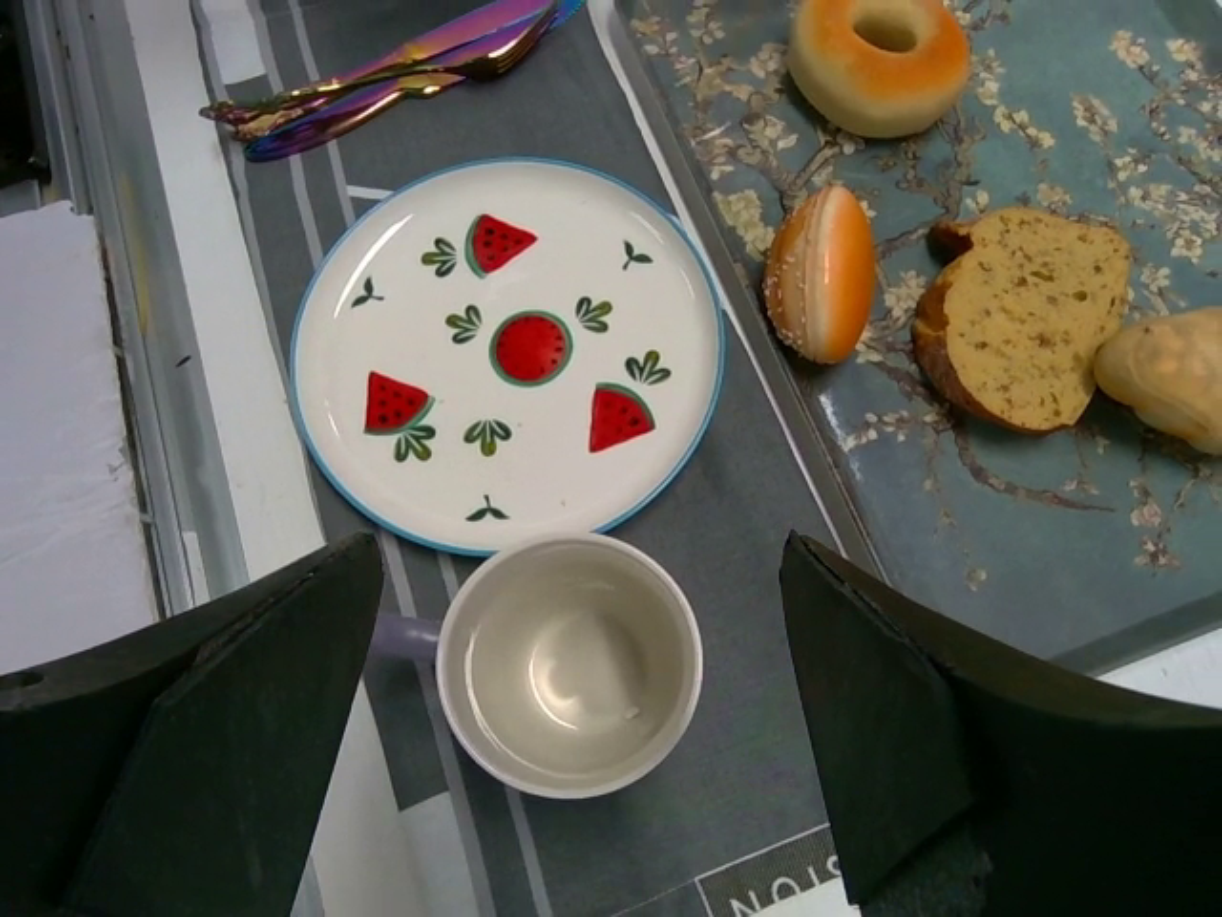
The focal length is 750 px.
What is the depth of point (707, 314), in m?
0.361
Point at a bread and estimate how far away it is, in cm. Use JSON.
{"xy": [1012, 323], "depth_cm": 33.9}
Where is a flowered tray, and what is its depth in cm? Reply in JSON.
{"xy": [1066, 539], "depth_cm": 33.5}
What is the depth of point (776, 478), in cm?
34.4
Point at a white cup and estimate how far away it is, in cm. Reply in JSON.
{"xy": [569, 660], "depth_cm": 31.7}
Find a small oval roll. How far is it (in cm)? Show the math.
Location: (821, 258)
Edges: (806, 356), (838, 185)
Span in pixels = √((838 - 806)² + (356 - 185)²) = 174 px
Physical span ≈ 7.9 cm
Distance from the camera = focal length × physical span / span in pixels = 750 × 7.9 / 174 = 34.1 cm
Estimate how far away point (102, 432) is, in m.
0.363
